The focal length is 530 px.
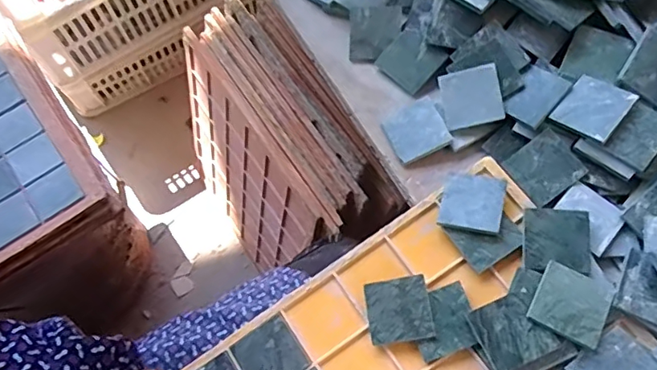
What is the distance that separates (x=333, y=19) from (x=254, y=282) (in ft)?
0.88

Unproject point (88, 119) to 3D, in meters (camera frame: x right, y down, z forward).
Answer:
(-0.435, -0.117, 0.985)

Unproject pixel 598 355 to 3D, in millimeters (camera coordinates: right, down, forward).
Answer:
(190, 120, 364)

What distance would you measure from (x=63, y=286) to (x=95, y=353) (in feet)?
1.27

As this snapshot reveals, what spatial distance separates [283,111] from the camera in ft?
2.17

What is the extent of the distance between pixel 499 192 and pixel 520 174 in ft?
0.10

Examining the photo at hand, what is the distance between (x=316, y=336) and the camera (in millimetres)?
423

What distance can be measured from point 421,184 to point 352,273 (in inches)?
3.92

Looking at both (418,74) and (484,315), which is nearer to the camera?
(484,315)

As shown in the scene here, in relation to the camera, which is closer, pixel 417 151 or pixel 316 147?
pixel 417 151

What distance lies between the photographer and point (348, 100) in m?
0.50

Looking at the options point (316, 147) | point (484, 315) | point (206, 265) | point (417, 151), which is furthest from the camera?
point (206, 265)

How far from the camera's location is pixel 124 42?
87.6 centimetres

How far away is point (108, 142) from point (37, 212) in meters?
0.46

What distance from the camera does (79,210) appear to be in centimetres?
55.9

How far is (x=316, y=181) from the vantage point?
63.1 cm

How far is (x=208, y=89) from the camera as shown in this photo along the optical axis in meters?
0.73

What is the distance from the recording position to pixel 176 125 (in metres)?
1.02

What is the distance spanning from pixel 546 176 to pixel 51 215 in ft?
1.59

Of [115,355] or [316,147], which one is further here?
[316,147]

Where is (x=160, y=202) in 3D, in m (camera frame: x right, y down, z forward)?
(-0.304, 0.033, 0.971)

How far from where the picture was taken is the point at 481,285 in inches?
16.54

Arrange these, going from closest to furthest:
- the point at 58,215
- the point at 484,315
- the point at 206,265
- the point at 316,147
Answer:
the point at 484,315 → the point at 58,215 → the point at 316,147 → the point at 206,265
